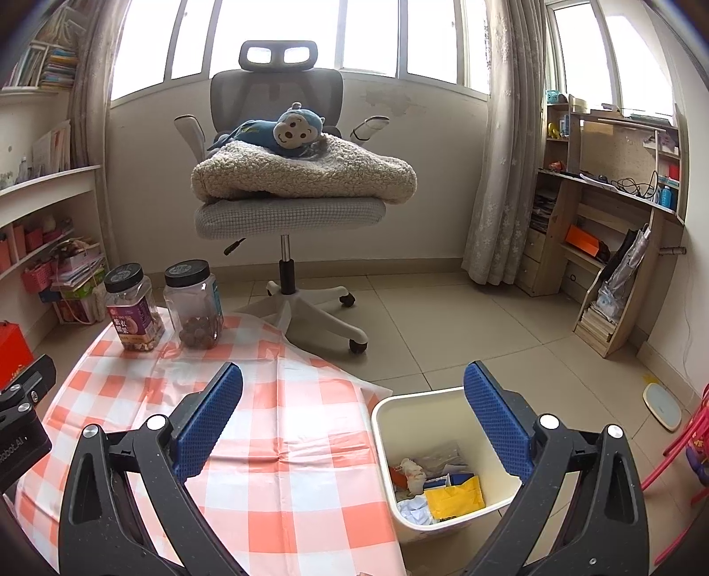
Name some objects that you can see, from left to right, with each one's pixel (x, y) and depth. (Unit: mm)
1. clear jar with black lid: [130, 305]; 397 mm
2. clear jar with black lid: [191, 294]; 433 mm
3. gray office chair: [255, 91]; 800 mm
4. blue monkey plush toy: [290, 136]; 557 mm
5. white trash bin: [413, 425]; 428 mm
6. yellow packet: [444, 502]; 328 mm
7. gray curtain: [495, 243]; 1257 mm

